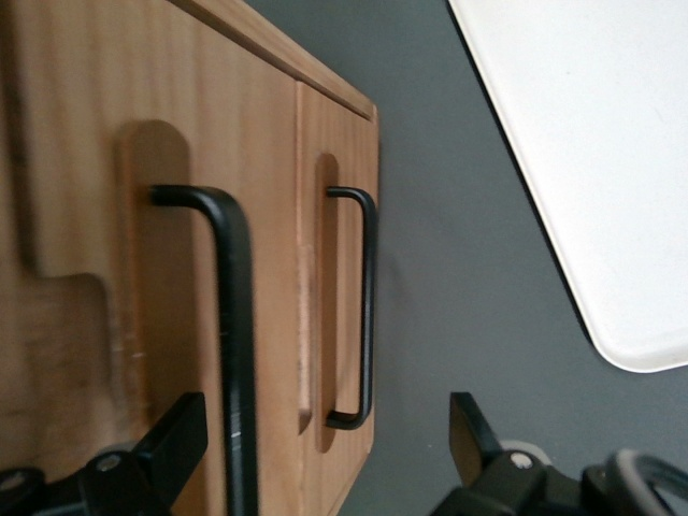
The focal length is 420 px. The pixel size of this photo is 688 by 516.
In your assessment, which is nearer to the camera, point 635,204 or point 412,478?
point 635,204

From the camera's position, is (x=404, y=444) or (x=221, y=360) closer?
(x=221, y=360)

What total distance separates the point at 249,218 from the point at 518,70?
277 mm

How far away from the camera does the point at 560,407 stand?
1.213 ft

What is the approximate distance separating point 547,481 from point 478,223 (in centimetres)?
30.3

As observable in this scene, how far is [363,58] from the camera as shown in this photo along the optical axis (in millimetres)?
388

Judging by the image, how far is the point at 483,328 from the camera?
38.4 centimetres

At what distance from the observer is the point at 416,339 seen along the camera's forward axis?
16.06 inches

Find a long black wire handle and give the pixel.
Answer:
(234, 323)

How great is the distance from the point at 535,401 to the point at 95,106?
0.396 metres

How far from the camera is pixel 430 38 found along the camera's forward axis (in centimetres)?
36.6

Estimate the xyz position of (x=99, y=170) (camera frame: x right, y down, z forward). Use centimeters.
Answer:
(-7.4, -2.6, 12.2)

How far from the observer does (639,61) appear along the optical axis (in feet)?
1.039

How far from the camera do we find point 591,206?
1.116ft

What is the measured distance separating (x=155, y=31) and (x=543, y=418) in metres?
0.406

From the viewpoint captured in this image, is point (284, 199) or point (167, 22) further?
point (284, 199)

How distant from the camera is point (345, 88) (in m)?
0.304

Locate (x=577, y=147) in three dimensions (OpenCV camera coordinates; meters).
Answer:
(0.188, -0.091, 0.338)
